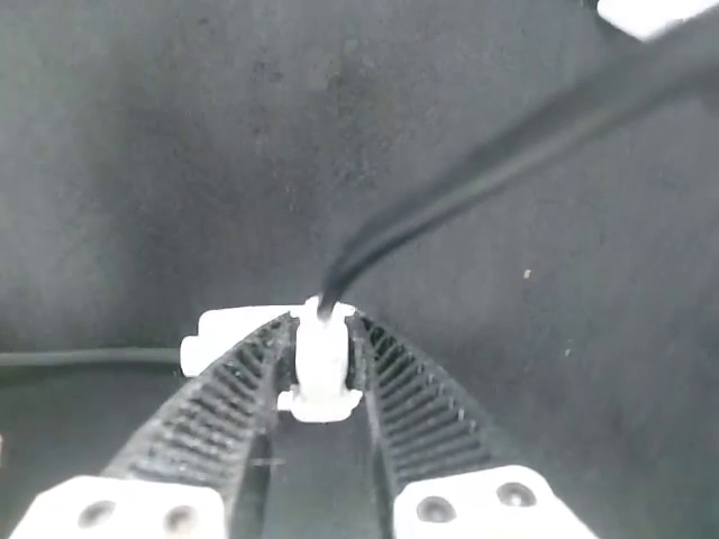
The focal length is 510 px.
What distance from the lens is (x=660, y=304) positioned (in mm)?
167

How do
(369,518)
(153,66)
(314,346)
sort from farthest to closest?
(153,66)
(369,518)
(314,346)

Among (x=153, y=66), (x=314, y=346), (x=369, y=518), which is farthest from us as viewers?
(x=153, y=66)

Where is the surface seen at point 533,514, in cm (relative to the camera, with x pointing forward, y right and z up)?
(7.3, 2.6, -3.6)

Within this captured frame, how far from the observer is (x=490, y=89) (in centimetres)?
17.9

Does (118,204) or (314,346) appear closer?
(314,346)

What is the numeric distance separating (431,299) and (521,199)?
4.6 cm

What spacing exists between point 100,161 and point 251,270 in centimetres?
6.8

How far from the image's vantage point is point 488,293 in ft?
0.558

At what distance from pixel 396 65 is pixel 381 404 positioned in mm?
129

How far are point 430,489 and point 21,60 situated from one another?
20.7 cm

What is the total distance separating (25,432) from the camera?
172 millimetres

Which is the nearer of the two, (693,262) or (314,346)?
(314,346)

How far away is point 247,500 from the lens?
8.3 centimetres

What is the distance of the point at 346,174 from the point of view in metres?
0.178

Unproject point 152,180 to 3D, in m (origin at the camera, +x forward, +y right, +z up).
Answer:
(0.181, -0.071, 0.029)

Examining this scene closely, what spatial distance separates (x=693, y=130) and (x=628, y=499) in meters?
0.123

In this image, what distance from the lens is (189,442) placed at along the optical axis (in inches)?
3.41

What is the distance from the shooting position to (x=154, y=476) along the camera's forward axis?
0.079 meters

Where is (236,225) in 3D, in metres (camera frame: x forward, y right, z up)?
(0.177, -0.040, 0.013)

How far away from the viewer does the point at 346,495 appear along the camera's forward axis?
6.47 inches

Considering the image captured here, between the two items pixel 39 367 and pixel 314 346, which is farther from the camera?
pixel 39 367

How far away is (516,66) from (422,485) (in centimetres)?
15.2
